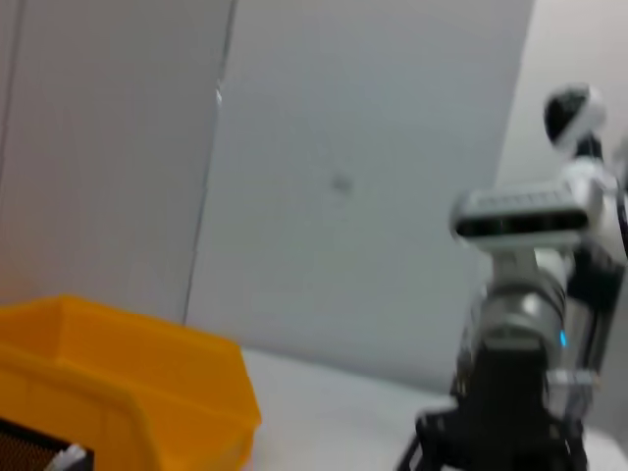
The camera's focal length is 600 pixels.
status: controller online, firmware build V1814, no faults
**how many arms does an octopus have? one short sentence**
An octopus has eight arms.

**does the point at (19, 54) exceed 0.3m in distance from the camera
Answer yes or no.**
Yes.

**Estimate how far from the lens the spot at (30, 451) is. (Unit: m)**
0.334m.

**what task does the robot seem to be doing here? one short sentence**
I can't tell for sure, but it may be a bin picking or placing job.

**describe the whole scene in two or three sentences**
A blurry view shows an open yellow-orange bin at the lower left and a white and black robot arm on the right. Both are in front of plain light gray panels, with a white surface below. Part of a dark object shows in the bottom left corner.

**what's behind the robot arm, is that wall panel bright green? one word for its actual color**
Gray

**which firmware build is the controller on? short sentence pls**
The controller is on firmware build V1814.

